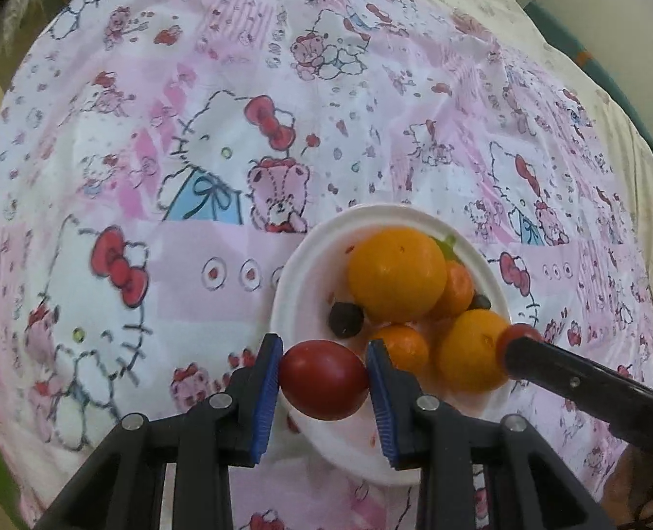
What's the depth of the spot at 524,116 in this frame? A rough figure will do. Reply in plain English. About 33 centimetres.
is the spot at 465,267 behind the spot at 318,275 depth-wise yes
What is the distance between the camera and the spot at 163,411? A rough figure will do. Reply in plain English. Its depth is about 13 centimetres.
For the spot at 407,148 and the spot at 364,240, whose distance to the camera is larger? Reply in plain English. The spot at 407,148 is the farther one.
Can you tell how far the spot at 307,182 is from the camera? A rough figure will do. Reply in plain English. Close to 21 centimetres.
